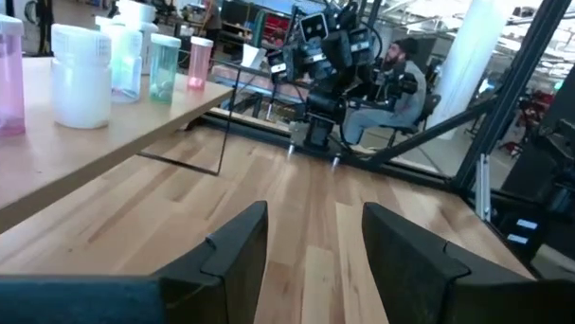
farther from camera: pixel (379, 165) or pixel (138, 79)? pixel (379, 165)
farther from camera: pixel (64, 47) or pixel (569, 98)? pixel (569, 98)
farther from camera: pixel (75, 113) or pixel (184, 18)? pixel (184, 18)
Please report the distance between the lens and pixel (379, 213). (Unit: inches) 3.7 in
Pixel (184, 18) to pixel (379, 165), how far, in inches? 180.0 in
